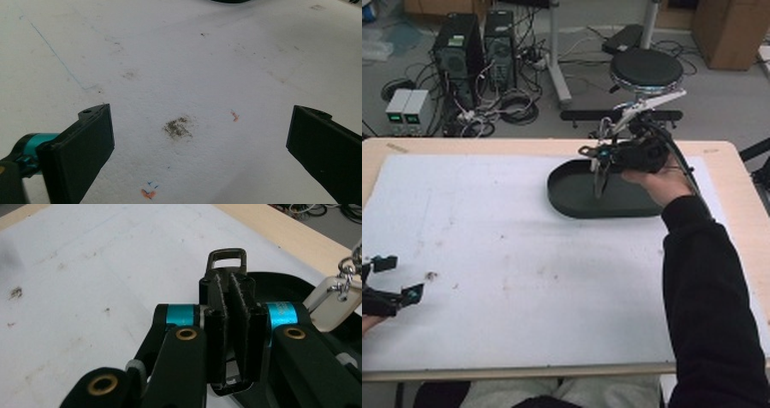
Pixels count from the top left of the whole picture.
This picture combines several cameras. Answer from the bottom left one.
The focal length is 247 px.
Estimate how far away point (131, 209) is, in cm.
45.6
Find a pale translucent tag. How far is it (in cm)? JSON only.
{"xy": [336, 300], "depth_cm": 19.7}
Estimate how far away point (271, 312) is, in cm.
8.2
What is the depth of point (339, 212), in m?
1.298
